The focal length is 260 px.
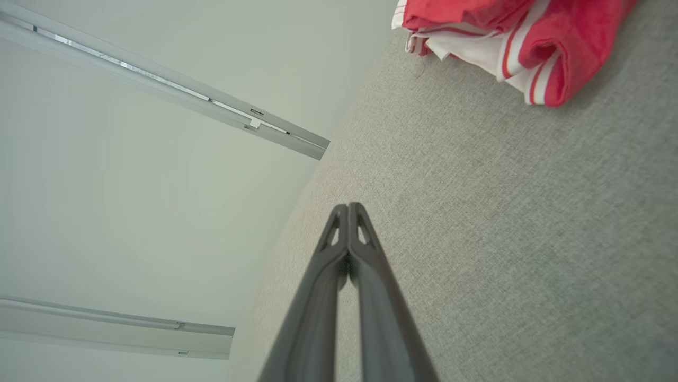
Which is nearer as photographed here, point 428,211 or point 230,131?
point 428,211

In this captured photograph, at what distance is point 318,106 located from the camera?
76.0 cm

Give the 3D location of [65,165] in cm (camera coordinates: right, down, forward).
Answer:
(-75.3, -6.9, 69.6)

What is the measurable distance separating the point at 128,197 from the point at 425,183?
908mm

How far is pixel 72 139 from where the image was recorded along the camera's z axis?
65.6 cm

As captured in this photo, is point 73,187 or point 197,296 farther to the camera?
point 197,296

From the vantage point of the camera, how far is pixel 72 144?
665 mm

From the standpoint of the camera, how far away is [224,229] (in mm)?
919

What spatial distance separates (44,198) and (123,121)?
37.1cm

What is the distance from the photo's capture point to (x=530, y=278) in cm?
12.9

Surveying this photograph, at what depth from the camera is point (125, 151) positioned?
702mm

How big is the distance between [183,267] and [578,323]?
1.12m

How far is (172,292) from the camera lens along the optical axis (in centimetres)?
102.3

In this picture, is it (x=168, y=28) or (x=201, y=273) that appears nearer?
(x=168, y=28)

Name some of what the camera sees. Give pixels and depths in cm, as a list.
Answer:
- garment (508,37): 14.0 cm

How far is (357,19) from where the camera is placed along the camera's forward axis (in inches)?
25.57

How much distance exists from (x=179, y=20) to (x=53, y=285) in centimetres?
98.7

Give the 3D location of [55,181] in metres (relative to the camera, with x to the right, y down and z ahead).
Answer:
(-0.801, -0.027, 0.712)
